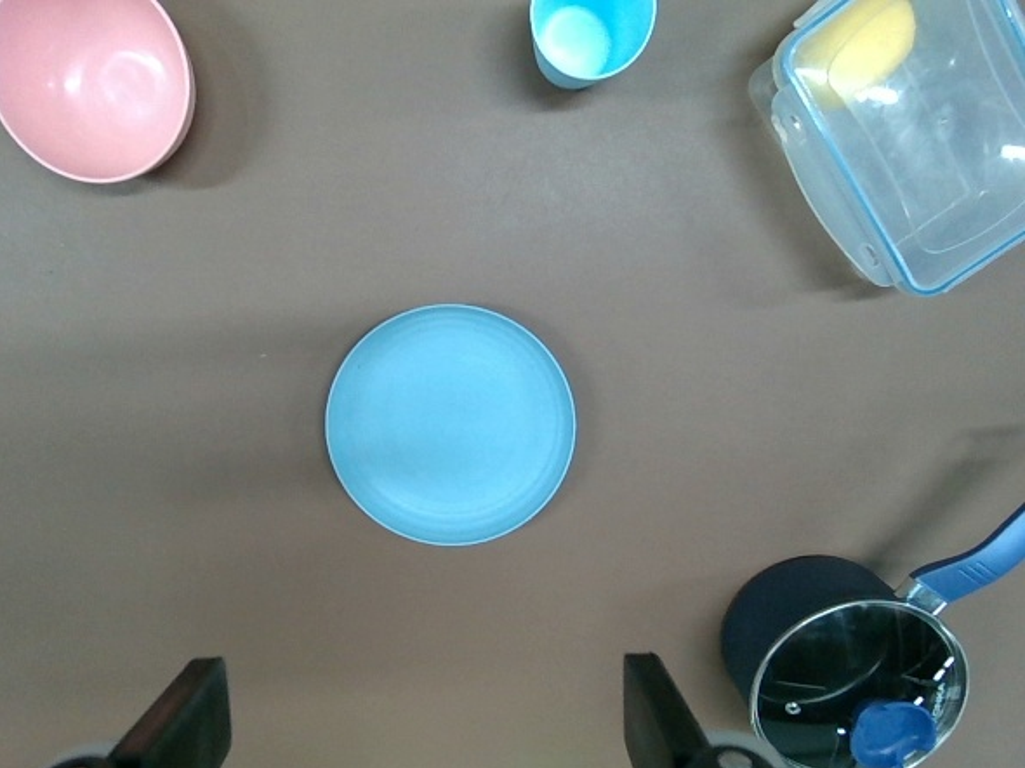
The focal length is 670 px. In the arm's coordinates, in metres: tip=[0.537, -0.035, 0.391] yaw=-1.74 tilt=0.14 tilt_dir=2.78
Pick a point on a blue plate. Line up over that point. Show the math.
Blue plate: at (452, 417)
Spot straight below the gripper: (468, 371)
Offset right in the image ~ -0.014 m
Offset up in the image ~ -0.039 m
Image right, in the arm's axes = (cos(yaw), sin(yaw)) = (cos(-1.74), sin(-1.74)) = (-0.168, -0.986)
Image up, in the arm's axes = (-sin(yaw), cos(yaw)) = (0.986, -0.168)
Move = offset right * image right + offset up * image up = -0.014 * (-0.168, -0.986) + (-0.039) * (0.986, -0.168) = (-0.036, 0.020) m
New position = tip + move = (0.537, -0.035) + (-0.036, 0.020) = (0.501, -0.015) m
Length of the move = sqrt((-0.036)**2 + 0.020**2) = 0.041 m
Lined up to begin with (within 0.02 m)? 0.041 >= 0.02, so no
